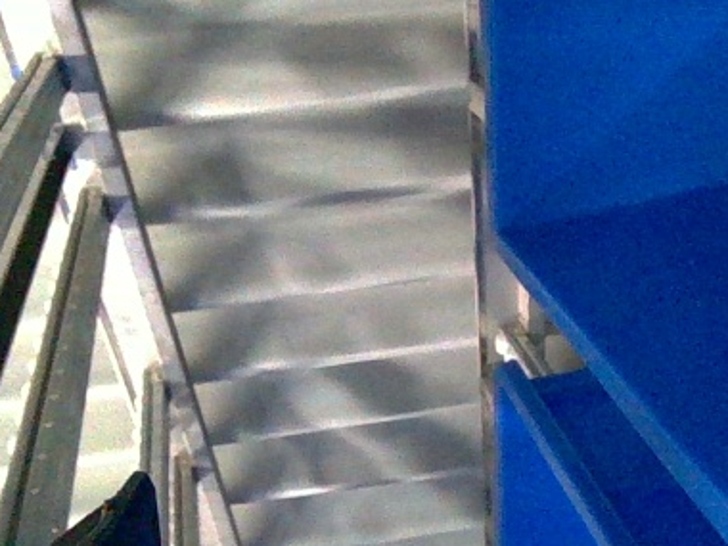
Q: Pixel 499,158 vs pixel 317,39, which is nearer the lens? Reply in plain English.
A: The nearer to the camera, of pixel 499,158 and pixel 317,39, is pixel 499,158.
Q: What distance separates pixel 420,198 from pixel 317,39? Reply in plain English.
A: Pixel 420,198 and pixel 317,39 sit about 241 millimeters from each other.
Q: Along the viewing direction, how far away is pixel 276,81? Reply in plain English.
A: Pixel 276,81 has a depth from the camera of 920 millimeters.
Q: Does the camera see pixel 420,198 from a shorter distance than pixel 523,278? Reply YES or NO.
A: NO.
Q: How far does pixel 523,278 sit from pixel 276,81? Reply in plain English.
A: The estimated distance from pixel 523,278 to pixel 276,81 is 563 millimeters.
